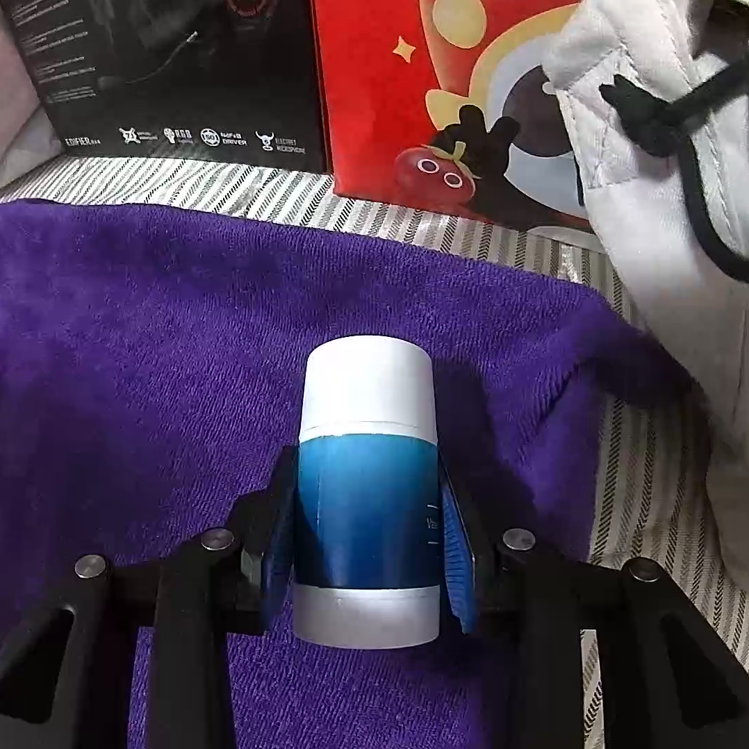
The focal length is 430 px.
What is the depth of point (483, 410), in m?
0.129
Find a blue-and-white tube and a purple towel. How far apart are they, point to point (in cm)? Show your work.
Blue-and-white tube: at (368, 564), depth: about 8.2 cm
Purple towel: at (87, 379), depth: about 14.2 cm
Offset across the image: about 11.6 cm
Depth offset = 14.2 - 8.2 = 6.0 cm
Straight-line distance = sqrt(offset across the image^2 + depth offset^2) = sqrt(11.6^2 + 6.0^2) = 13.1 cm
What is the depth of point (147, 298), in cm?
15.5
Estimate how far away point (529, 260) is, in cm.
17.0
